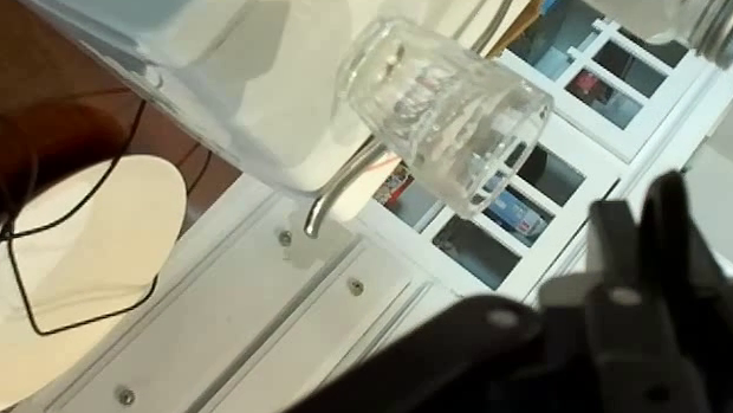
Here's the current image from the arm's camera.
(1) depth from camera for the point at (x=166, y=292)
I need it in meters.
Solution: about 1.736 meters
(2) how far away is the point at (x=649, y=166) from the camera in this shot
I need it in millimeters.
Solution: about 1987 millimeters
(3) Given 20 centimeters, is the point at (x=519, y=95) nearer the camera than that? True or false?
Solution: false
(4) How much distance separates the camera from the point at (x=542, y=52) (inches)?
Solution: about 84.8 inches
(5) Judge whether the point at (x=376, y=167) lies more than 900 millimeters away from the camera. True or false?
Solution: false
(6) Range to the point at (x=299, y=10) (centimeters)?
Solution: about 24.8 centimeters
